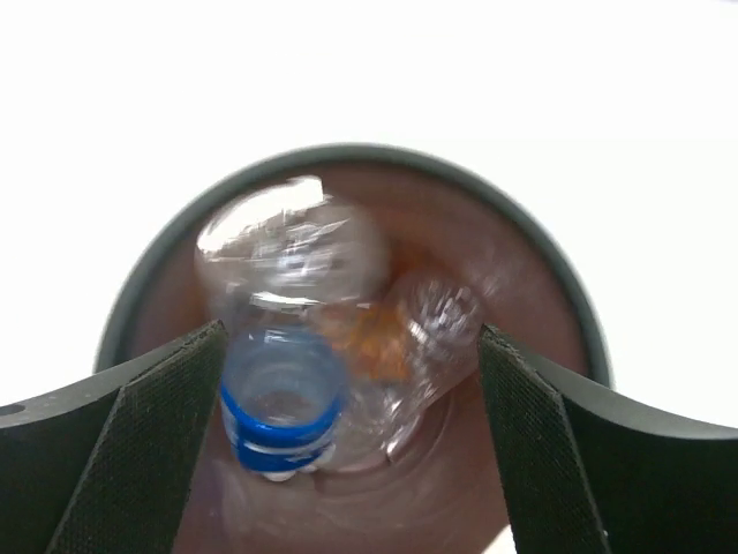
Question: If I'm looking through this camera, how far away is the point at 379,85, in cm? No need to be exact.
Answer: 48

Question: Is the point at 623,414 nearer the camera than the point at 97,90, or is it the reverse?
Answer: point at 623,414

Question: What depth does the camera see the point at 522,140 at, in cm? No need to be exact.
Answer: 48

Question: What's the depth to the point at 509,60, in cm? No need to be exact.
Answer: 50

